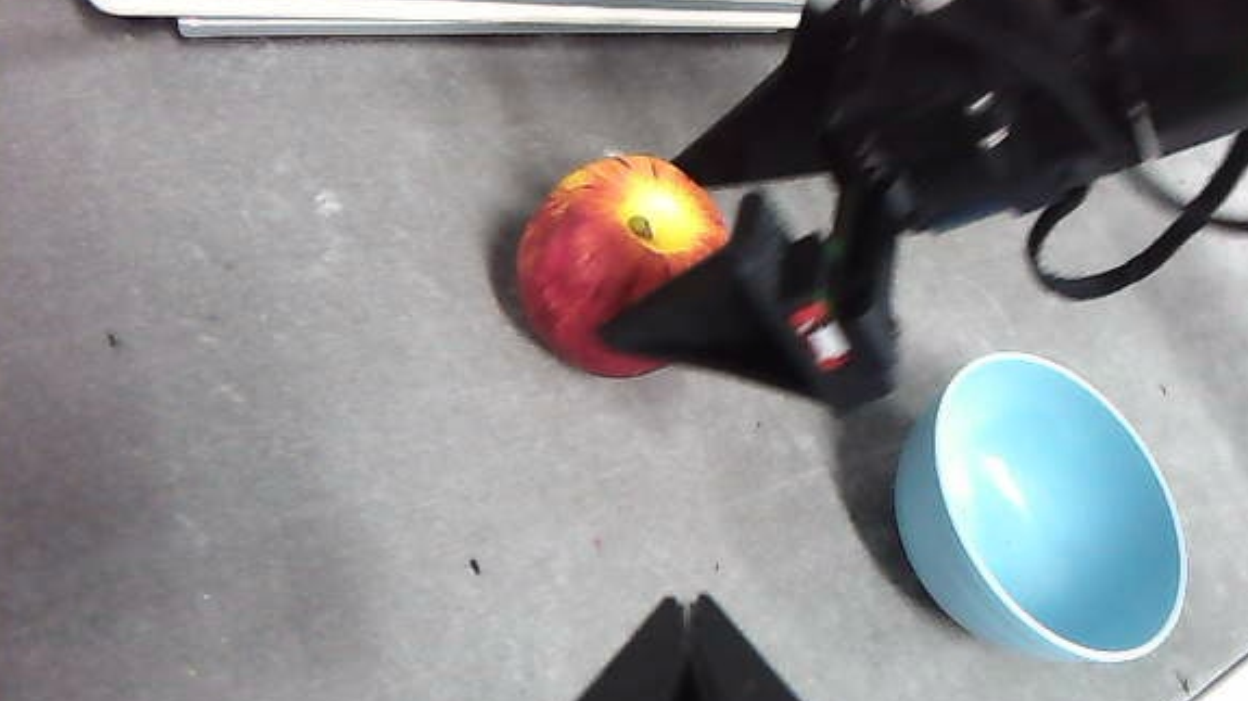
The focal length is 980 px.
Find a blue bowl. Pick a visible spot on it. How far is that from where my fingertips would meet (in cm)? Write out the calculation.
Where the fingertips would meet: at (697, 621), depth: about 12.3 cm
Blue bowl: at (1036, 519), depth: about 42.6 cm
Forward = object depth - fingertip depth = 42.6 - 12.3 = 30.3 cm
Right of the fingertips: about 14.9 cm
Down from the fingertips: about 2.8 cm
Distance = sqrt(forward^2 + right^2 + down^2) = sqrt(30.3^2 + 14.9^2 + 2.8^2) = 33.9 cm
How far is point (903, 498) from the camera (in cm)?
37.5
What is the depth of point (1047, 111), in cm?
26.7
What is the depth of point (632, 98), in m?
0.438
